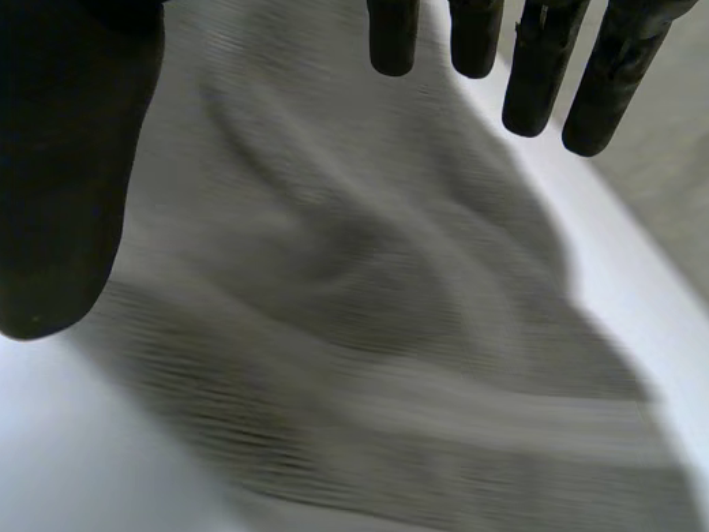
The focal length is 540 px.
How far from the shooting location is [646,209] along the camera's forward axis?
64.1 centimetres

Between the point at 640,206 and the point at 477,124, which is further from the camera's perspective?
the point at 640,206

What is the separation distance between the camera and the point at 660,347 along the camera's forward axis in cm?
47.4

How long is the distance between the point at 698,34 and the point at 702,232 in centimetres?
22.2

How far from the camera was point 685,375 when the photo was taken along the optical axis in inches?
18.45

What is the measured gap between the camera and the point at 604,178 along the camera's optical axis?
674 mm

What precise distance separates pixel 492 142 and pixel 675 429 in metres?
0.300

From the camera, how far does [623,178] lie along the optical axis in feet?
2.154

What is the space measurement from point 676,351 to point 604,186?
0.820 feet

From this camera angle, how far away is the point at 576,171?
2.077 feet

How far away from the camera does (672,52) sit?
1.988 ft

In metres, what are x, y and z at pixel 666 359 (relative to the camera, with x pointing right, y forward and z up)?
(0.277, 0.467, -0.083)

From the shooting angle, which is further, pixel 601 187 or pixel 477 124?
pixel 601 187

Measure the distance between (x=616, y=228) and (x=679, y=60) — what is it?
0.210 meters

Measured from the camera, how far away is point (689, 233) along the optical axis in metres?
0.608

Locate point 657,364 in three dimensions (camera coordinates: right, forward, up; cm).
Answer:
(26.2, 45.4, -8.5)
